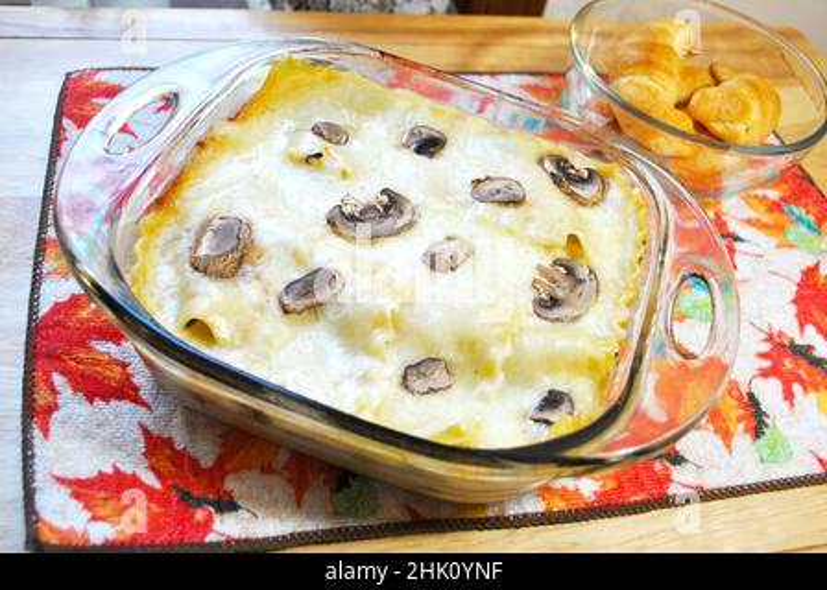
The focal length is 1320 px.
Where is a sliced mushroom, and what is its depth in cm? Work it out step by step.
Location: (371, 216)
Opposite edges: (327, 222), (414, 211)
Apparent size = √((414 - 327)² + (222 - 211)²) = 88 px
Physical size ≈ 4.7 cm
Depth = focal length · physical size / apparent size = 1320 · 4.7 / 88 = 70.5 cm
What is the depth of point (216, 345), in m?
0.65
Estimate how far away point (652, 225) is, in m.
0.74
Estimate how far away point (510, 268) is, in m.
0.70
